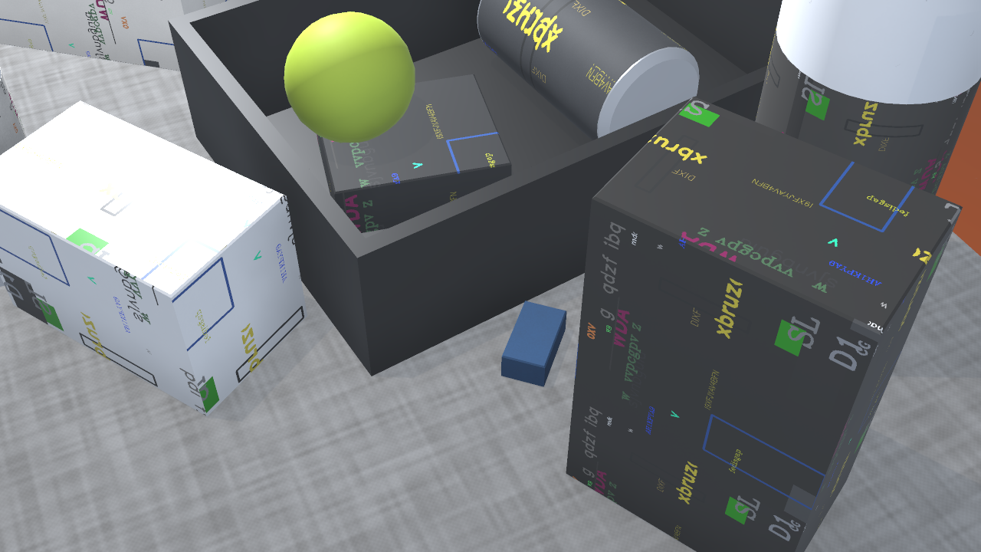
(1) If you stretched a string from point column 818, row 127 straight to point column 818, row 99, how long would it be? (in meters)
Solution: approximately 0.012 metres
(2) Looking at this photo, what's the depth of the box at pixel column 148, row 254? (in meters)
Solution: approximately 0.434 metres
(3) How far is point column 552, row 323 from where the picture was taken? (in meters)
Solution: approximately 0.493 metres
(4) Is the distance from the camera to point column 818, row 99 greater than the distance to the block at pixel column 533, row 343? Return a boolean.
Solution: false
(5) farther from camera: point column 818, row 127 or point column 29, row 182?
Solution: point column 29, row 182
(6) Estimate the distance between the camera and point column 348, row 332. (in meters)
Solution: approximately 0.493 metres
